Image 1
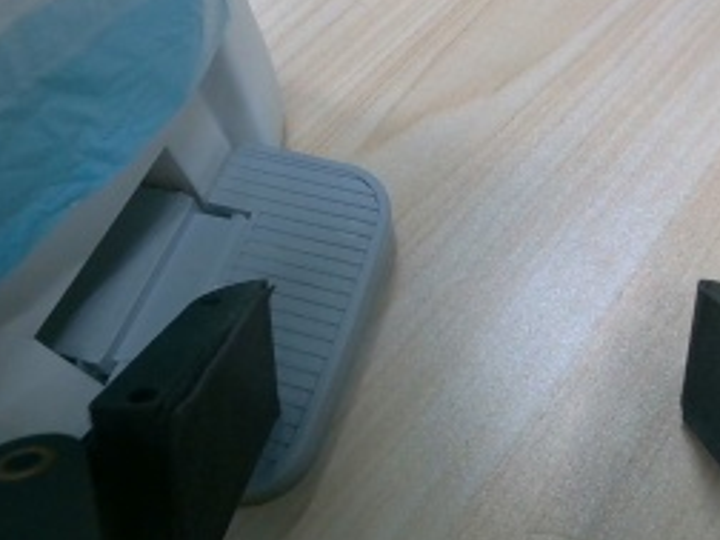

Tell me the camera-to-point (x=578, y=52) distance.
About 15 centimeters
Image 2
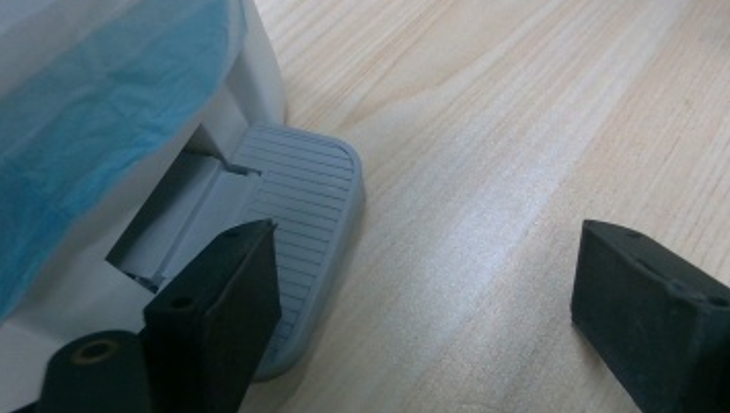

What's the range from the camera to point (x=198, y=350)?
About 7 centimeters
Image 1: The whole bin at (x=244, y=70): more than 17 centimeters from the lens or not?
No
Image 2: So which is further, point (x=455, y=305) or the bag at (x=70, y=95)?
Point (x=455, y=305)
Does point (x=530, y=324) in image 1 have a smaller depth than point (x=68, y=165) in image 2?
No
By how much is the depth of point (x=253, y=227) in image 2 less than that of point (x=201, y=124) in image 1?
3 centimeters
